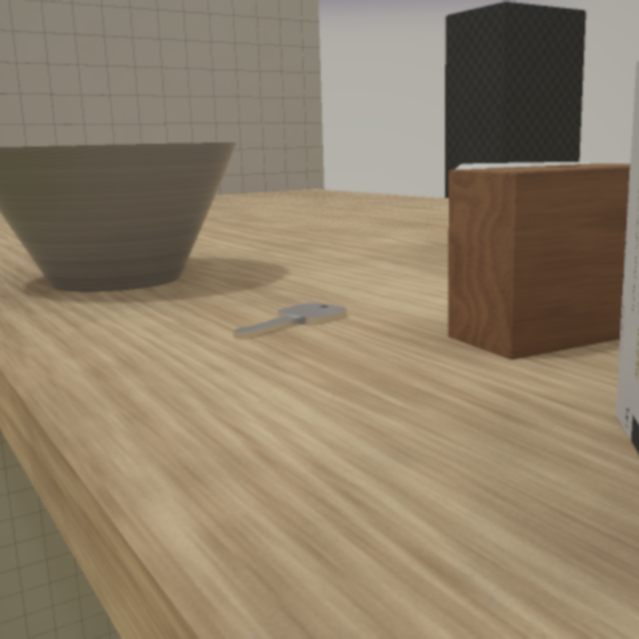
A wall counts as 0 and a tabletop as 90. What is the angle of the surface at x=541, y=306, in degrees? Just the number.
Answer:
0
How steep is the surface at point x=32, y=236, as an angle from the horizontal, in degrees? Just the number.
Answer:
63
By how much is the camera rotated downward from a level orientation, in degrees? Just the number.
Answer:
13
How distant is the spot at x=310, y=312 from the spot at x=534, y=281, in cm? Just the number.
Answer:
9
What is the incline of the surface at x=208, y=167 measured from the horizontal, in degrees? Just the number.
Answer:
65
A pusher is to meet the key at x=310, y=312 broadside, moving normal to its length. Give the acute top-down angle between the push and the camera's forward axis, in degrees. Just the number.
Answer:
48
